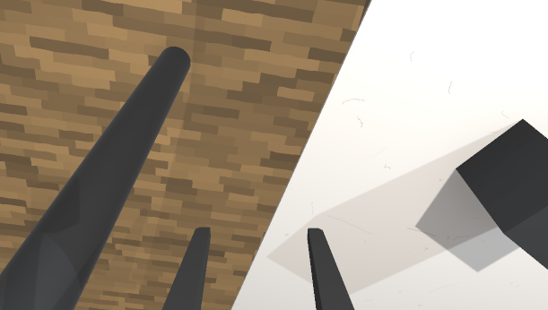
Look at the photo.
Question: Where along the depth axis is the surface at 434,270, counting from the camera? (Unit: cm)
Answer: 29.1

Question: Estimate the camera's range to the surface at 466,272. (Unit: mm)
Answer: 293

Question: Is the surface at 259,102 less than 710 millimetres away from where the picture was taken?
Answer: no

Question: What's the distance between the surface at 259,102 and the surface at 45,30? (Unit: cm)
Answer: 63.9

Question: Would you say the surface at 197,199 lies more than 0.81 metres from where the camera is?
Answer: yes

